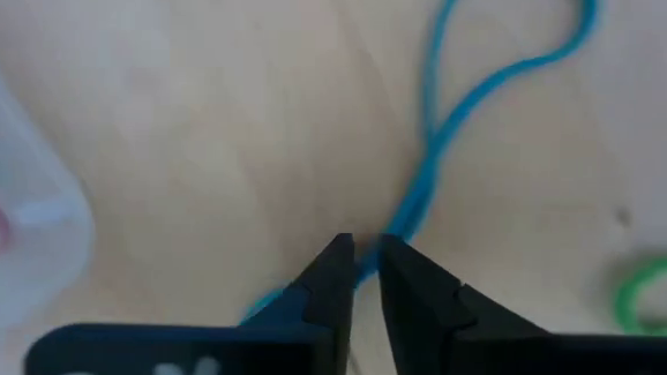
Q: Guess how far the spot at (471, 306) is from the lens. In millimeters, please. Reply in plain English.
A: About 65 millimetres.
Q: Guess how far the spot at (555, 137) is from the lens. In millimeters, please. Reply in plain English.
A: About 104 millimetres.
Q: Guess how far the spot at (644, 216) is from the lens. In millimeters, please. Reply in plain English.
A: About 106 millimetres.
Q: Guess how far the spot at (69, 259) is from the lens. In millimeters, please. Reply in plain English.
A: About 119 millimetres.
